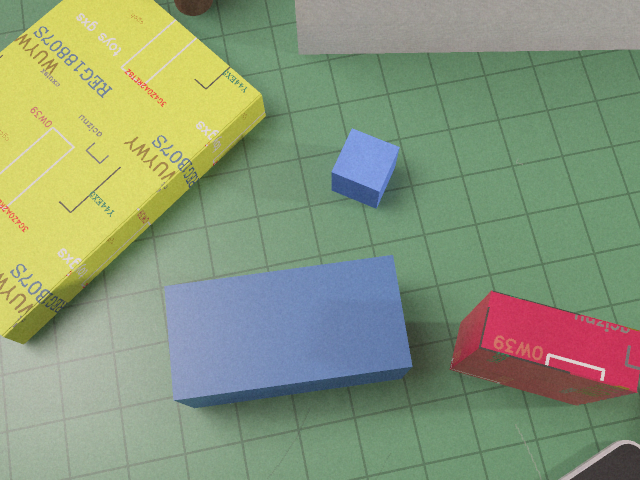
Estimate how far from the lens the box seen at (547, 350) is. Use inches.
Along the camera's viewing axis, the box seen at (547, 350) is 13.0 inches out.

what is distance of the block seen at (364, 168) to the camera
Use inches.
From the viewpoint of this photo, the block seen at (364, 168) is 16.4 inches away.

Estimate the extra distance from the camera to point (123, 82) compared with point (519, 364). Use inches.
The depth gap between point (519, 364) and the farther point (123, 82) is 3.7 inches.

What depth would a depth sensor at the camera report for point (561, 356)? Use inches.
In this image, the depth of point (561, 356) is roughly 13.0 inches.

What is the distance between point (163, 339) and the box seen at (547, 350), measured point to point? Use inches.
The segment joining point (163, 339) and the box seen at (547, 350) has a length of 8.3 inches.

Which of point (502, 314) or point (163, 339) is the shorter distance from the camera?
Measured from the camera, the closer of point (502, 314) and point (163, 339) is point (502, 314).

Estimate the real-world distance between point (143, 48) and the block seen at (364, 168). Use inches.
The estimated distance from the block seen at (364, 168) to point (143, 48) is 6.0 inches.

